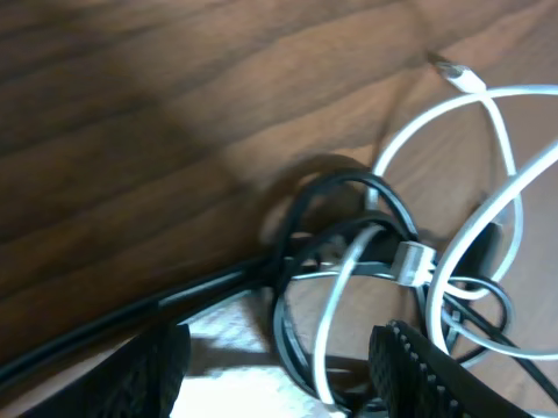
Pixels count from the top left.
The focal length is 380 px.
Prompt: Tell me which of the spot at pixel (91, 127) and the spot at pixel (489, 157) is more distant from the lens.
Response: spot at pixel (489, 157)

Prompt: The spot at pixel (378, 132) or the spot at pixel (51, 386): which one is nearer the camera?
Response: spot at pixel (51, 386)

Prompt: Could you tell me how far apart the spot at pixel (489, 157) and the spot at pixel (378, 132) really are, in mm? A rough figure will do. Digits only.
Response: 78

